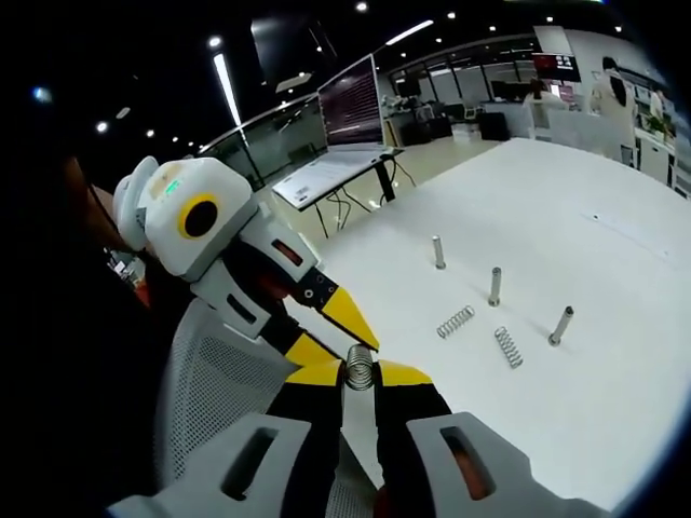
Depth of the pins seen at [496, 285] from the viewer (m)? Write "NOT_FOUND" for anything that's not in the picture. 0.237
Point to a spring. Write "NOT_FOUND" for anything that's not in the picture. [358, 368]
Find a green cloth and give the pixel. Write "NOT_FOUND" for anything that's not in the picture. NOT_FOUND
